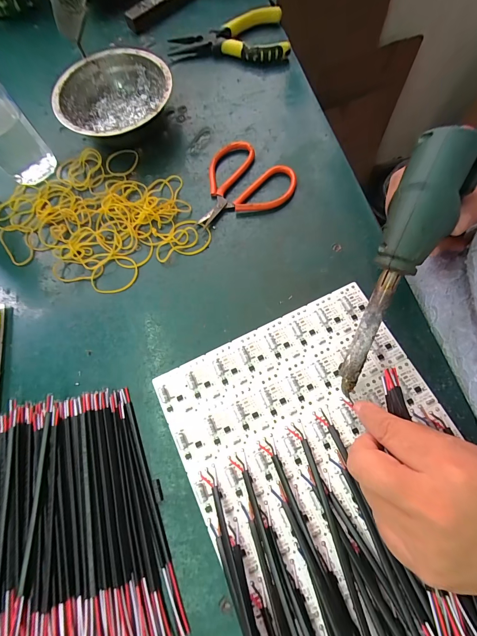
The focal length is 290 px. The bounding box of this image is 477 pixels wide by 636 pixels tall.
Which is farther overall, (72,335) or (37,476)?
(72,335)

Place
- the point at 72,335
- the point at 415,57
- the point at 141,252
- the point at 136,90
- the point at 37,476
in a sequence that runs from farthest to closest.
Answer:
the point at 415,57
the point at 136,90
the point at 141,252
the point at 72,335
the point at 37,476

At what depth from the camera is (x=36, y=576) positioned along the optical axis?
205mm

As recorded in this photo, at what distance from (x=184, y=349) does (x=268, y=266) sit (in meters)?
0.113

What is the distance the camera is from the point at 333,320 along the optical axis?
262mm

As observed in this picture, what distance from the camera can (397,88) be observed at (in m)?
0.739

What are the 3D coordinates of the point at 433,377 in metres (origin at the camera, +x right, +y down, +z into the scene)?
(0.162, 0.049, 0.243)

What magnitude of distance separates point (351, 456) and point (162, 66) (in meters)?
0.411

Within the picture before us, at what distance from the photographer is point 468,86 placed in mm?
804

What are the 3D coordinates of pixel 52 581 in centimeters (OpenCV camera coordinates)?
(-12.9, 18.3, 20.3)

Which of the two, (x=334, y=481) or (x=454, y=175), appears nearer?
(x=454, y=175)

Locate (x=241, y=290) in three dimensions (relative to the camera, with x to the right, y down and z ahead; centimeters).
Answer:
(0.3, -2.6, 27.9)

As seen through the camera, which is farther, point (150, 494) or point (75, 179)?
point (75, 179)

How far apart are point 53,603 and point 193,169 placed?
0.387 meters

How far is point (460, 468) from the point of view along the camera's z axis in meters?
0.153

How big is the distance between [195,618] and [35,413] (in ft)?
0.634

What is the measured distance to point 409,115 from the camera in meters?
0.836

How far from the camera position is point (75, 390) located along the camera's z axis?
25.6 centimetres

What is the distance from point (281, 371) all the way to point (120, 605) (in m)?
0.195

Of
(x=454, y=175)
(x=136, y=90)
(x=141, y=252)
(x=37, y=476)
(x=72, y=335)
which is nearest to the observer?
(x=454, y=175)

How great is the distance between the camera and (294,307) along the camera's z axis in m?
0.271

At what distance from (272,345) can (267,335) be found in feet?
0.042

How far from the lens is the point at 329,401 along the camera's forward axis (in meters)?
0.241
